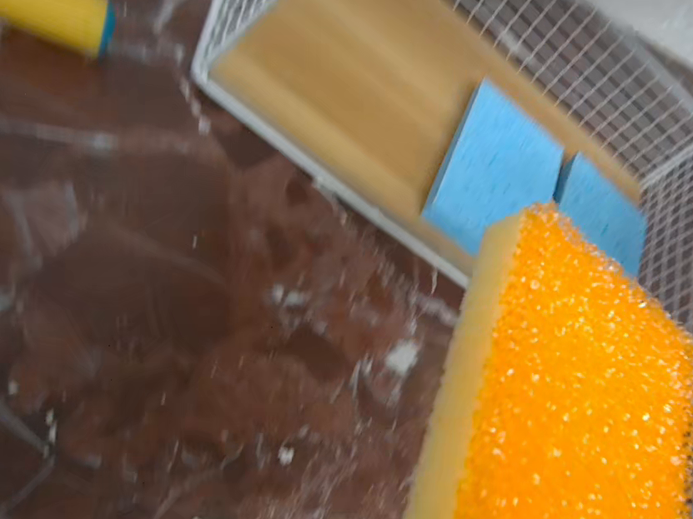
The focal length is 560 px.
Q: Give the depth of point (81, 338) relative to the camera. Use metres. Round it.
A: 0.25 meters.
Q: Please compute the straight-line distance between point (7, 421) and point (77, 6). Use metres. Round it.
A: 0.17 meters.
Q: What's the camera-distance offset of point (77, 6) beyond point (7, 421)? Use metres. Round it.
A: 0.05 meters.
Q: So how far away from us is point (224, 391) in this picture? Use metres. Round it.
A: 0.26 meters.
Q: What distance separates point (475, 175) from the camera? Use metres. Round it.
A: 0.34 meters.
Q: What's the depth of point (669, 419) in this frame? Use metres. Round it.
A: 0.13 meters.
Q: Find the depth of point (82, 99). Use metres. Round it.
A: 0.29 meters.
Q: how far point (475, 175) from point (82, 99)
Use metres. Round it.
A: 0.20 meters.
